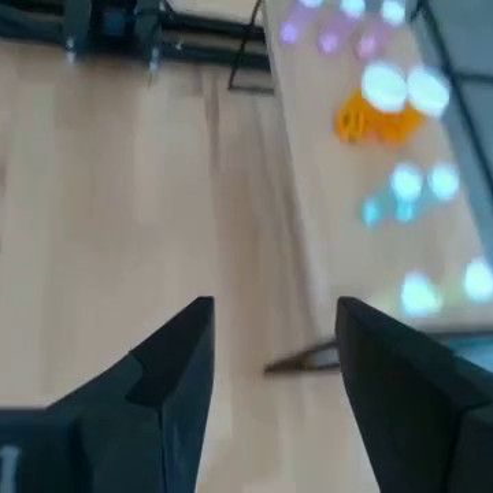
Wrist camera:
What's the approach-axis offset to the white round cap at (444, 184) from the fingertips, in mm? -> 281 millimetres
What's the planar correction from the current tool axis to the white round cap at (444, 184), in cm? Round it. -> 18 centimetres right / 3 centimetres down
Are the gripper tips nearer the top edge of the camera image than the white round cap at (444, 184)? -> no
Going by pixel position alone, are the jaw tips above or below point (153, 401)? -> above
